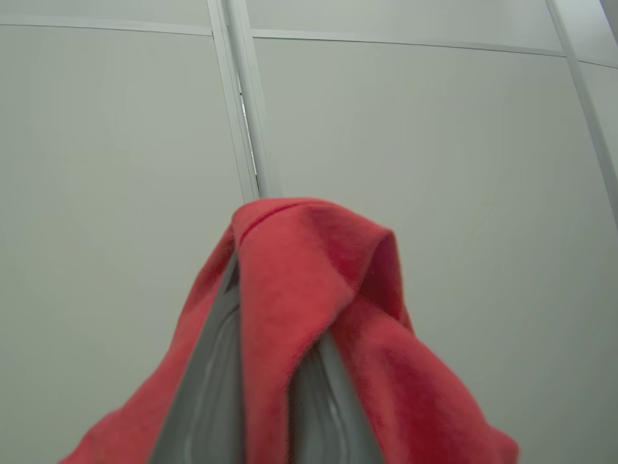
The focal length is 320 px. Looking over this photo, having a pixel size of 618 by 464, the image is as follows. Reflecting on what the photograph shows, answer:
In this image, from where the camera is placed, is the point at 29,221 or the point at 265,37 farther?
the point at 265,37

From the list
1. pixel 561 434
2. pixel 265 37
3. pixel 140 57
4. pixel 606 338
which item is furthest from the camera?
pixel 606 338

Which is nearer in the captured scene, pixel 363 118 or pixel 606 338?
pixel 363 118

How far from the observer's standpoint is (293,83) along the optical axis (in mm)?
572

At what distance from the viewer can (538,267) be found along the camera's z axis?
738 millimetres

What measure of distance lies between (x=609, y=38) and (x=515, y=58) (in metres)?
0.472

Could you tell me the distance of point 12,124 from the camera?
385 millimetres

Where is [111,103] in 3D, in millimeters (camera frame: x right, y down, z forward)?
(-298, -195, 439)

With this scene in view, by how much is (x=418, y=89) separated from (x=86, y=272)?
0.692 metres

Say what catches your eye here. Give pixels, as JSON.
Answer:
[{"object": "garment", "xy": [309, 277]}]

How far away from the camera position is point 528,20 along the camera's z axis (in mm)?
857

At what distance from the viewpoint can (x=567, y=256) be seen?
30.58 inches

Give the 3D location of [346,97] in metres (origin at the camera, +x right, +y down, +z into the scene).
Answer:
(0.070, -0.256, 0.609)

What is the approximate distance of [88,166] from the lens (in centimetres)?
41.2

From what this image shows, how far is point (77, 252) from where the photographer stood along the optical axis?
1.276 feet

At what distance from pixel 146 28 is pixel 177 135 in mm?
200

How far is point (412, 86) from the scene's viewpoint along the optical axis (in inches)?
26.39

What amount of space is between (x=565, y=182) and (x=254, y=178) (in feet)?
2.461
